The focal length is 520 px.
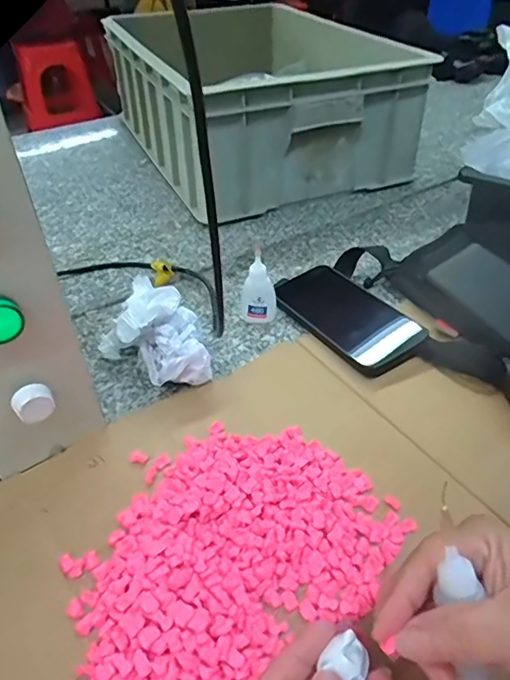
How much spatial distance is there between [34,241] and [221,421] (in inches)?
8.00

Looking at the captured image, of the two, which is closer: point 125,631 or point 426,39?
point 125,631

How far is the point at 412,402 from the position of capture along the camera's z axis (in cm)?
43.8

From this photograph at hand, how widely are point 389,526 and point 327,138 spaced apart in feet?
1.685

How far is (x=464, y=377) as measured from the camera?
1.508 feet

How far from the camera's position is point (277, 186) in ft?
2.286

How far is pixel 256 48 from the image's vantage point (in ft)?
3.544

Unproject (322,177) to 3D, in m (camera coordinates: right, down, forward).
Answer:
(0.093, -0.224, 0.712)

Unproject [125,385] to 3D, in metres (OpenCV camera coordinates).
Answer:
(-0.118, 0.041, 0.471)

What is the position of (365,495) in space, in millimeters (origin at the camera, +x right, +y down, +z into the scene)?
(78, 110, 361)

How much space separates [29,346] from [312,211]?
47.8 cm

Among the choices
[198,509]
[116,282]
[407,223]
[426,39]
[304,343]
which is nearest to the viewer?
[198,509]

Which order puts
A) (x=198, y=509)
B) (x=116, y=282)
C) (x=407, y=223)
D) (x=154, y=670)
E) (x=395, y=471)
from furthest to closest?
(x=407, y=223), (x=116, y=282), (x=395, y=471), (x=198, y=509), (x=154, y=670)

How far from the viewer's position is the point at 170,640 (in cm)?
28.1

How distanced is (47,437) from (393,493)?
262mm

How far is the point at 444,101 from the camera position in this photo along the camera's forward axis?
108.0cm

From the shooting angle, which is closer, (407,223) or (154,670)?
(154,670)

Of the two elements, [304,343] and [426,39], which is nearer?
[304,343]

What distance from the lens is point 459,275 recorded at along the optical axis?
538 mm

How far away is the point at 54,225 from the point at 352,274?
406 millimetres

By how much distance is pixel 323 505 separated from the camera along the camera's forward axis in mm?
354

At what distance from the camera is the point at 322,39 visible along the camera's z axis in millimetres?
901

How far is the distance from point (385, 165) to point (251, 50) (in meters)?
0.517
